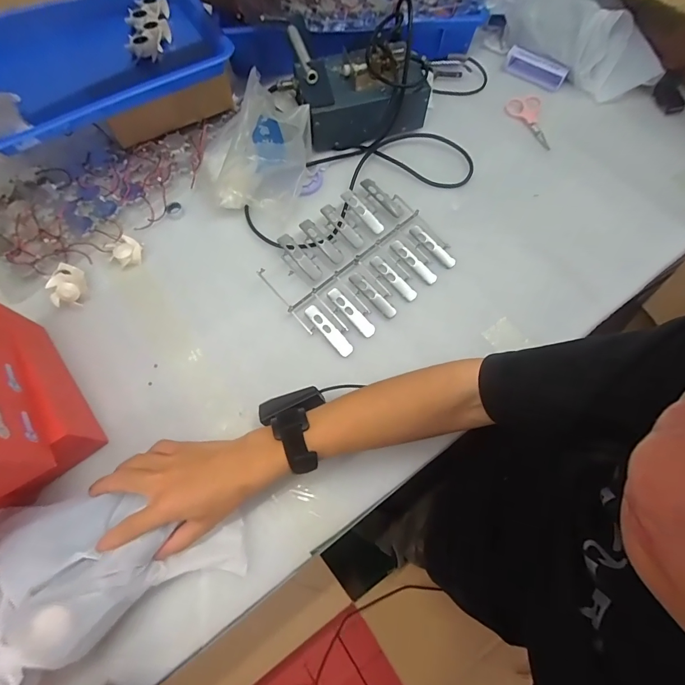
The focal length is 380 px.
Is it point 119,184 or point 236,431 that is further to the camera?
point 119,184

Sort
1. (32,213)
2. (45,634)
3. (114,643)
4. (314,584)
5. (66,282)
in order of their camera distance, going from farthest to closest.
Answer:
(314,584), (32,213), (66,282), (114,643), (45,634)

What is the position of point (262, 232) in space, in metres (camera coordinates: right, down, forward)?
(-0.110, -0.152, 0.520)

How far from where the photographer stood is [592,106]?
0.63 meters

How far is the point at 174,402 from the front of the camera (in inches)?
17.38

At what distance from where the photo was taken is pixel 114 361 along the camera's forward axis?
18.36 inches

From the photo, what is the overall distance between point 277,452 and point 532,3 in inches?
32.18

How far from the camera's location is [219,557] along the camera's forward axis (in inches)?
14.68

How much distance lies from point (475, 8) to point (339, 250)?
1.521ft

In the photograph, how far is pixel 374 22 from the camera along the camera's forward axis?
56.0cm

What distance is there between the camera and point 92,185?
0.53 m

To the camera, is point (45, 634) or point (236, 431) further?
point (236, 431)

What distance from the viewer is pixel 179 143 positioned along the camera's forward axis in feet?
1.83

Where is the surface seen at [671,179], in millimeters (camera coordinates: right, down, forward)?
(521, -258, 596)

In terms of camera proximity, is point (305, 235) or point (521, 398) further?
point (305, 235)

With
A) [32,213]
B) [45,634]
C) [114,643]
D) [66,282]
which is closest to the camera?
[45,634]

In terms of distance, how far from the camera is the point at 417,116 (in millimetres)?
571

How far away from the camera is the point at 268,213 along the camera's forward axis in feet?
1.68

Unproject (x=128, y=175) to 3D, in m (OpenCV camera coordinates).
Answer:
(-0.311, -0.242, 0.545)

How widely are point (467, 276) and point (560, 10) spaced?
512 millimetres

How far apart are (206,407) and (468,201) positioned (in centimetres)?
46.3

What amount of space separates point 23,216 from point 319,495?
54.8 cm

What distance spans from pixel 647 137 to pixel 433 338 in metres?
0.54
